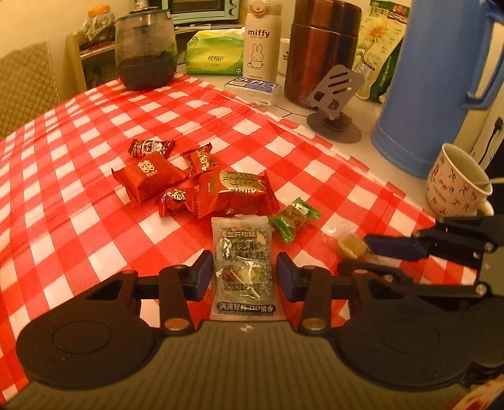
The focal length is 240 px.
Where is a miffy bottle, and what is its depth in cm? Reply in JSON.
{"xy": [261, 41], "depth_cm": 34.8}
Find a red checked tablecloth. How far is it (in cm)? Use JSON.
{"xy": [78, 221], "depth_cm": 18.2}
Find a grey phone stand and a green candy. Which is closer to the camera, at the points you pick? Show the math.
Grey phone stand: pixel (337, 94), depth ≈ 27.7 cm
Green candy: pixel (292, 217), depth ≈ 18.8 cm
Depths: 18.8 < 27.7
Answer: green candy
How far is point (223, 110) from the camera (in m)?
0.320
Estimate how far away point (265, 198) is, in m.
0.193
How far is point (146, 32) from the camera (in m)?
0.319
